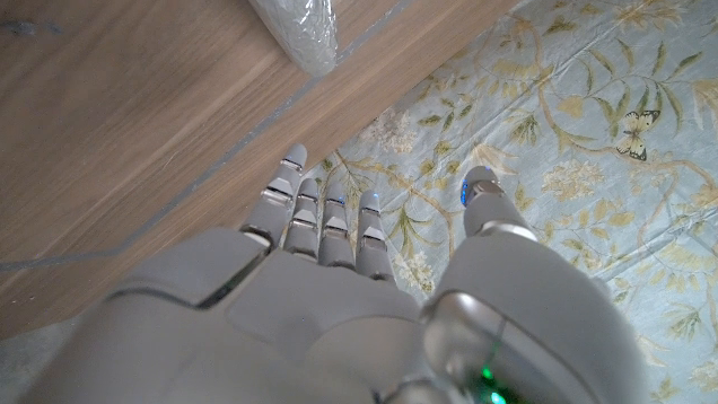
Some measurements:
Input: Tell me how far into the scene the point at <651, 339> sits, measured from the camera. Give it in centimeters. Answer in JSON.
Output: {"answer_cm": 45.5}
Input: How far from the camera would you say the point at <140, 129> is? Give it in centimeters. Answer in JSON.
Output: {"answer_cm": 24.7}
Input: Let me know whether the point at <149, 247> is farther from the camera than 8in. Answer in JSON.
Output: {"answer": true}
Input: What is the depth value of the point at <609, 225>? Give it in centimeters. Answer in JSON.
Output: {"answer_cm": 44.9}
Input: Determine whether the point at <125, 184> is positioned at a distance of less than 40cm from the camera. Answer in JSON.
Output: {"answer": true}
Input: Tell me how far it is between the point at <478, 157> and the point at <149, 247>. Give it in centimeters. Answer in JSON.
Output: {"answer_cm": 63.3}
